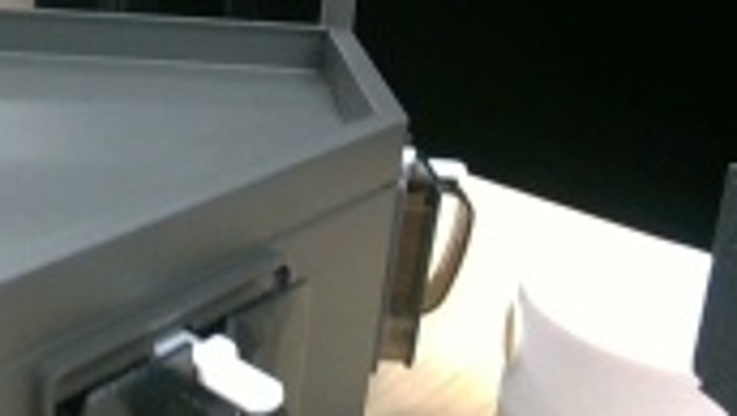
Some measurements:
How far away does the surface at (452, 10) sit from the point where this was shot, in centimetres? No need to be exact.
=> 122cm
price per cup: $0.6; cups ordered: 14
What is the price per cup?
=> The price per cup is $0.6.
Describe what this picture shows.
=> A blurry close-up shows a grey machine with a raised rim around its flat top, a handle on its right side, and a pale surface with a white object beyond it.
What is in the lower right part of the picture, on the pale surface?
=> It is a smooth white object with a curved edge, only partly in view.
